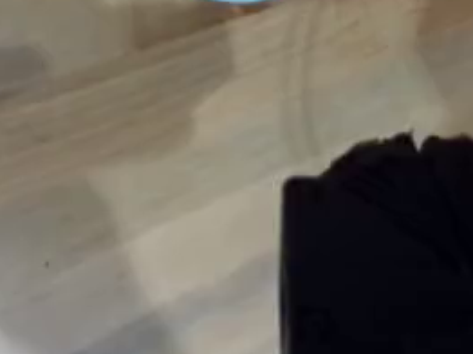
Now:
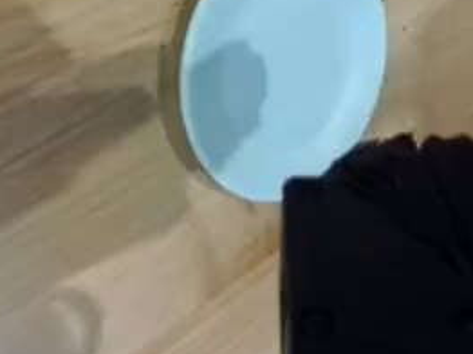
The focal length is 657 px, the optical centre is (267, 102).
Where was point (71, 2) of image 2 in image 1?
out of view
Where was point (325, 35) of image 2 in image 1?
out of view
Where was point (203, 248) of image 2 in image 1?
out of view
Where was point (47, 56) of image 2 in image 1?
out of view
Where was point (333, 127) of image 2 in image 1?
out of view
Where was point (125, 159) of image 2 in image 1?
out of view
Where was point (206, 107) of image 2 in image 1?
out of view
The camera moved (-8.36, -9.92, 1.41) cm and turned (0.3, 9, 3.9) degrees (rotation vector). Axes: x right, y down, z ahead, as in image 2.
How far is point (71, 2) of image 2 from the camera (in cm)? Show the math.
In image 1: out of view, so can't triangulate
Depth by eye ≈ 20.8 cm
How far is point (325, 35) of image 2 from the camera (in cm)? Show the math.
In image 1: out of view, so can't triangulate
Depth by eye ≈ 28.3 cm
